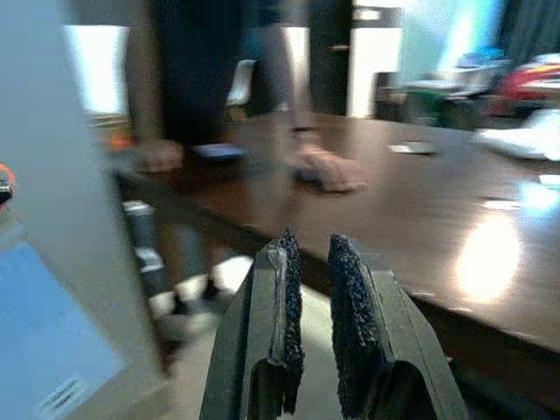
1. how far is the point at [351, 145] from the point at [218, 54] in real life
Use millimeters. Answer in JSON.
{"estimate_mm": 402}
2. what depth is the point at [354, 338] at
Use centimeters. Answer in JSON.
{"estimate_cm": 7.5}
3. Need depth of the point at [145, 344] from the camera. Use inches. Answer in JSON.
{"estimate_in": 37.2}
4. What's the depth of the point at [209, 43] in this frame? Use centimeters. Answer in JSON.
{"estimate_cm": 86.3}
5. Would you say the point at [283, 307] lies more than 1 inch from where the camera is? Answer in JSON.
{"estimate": true}
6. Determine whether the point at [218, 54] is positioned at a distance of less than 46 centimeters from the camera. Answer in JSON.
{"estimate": false}
